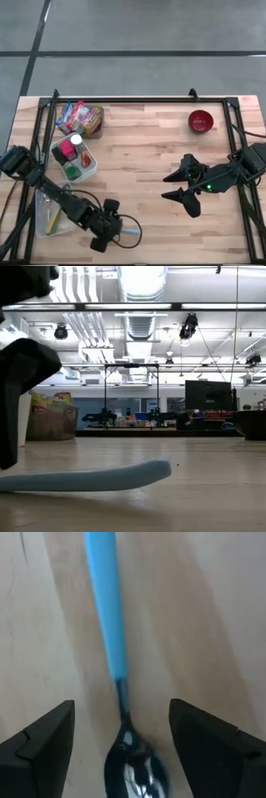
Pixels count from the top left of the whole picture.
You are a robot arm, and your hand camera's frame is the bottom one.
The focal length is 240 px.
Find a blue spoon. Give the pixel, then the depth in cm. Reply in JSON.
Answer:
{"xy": [136, 768], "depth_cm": 10.7}

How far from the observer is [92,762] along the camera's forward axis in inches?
4.38

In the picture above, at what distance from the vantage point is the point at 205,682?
12.6 cm

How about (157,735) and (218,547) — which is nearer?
(157,735)

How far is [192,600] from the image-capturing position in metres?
0.132

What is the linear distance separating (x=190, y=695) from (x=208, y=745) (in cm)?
4.7

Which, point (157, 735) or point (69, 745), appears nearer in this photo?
point (69, 745)

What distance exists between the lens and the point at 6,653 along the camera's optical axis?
0.113 meters

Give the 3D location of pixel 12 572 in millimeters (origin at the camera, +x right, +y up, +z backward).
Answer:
(-64, 49, -120)

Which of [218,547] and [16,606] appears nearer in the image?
[16,606]

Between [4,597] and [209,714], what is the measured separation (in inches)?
4.39

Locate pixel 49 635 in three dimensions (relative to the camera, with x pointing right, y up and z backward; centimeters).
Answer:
(-4.2, 1.5, -11.8)

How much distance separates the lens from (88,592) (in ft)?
0.407

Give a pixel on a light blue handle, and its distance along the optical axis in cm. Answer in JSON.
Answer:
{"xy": [103, 606], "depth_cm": 11.5}

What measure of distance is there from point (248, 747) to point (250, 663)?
0.073m

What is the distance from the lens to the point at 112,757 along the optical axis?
11.0 cm

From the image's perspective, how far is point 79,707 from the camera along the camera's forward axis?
114mm

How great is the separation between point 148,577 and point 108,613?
0.111ft

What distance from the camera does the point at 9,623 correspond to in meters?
0.116
